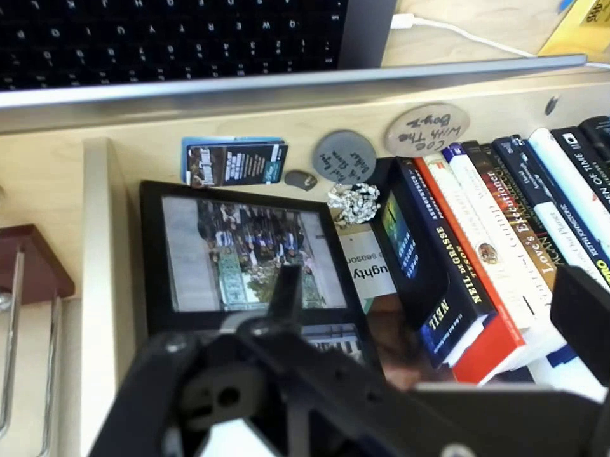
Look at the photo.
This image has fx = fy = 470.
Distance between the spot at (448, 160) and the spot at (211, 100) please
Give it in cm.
26.2cm
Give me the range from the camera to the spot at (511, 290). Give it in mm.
415mm
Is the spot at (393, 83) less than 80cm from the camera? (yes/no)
Yes
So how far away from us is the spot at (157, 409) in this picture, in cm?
8.9cm
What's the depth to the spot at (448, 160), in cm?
49.8cm
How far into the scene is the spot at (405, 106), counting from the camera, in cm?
43.4cm
